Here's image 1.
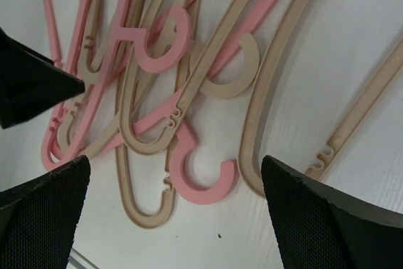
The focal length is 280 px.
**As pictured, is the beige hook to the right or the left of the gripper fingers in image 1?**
Right

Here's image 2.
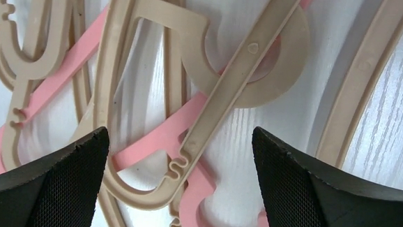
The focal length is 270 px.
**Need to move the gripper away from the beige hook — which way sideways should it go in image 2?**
Left

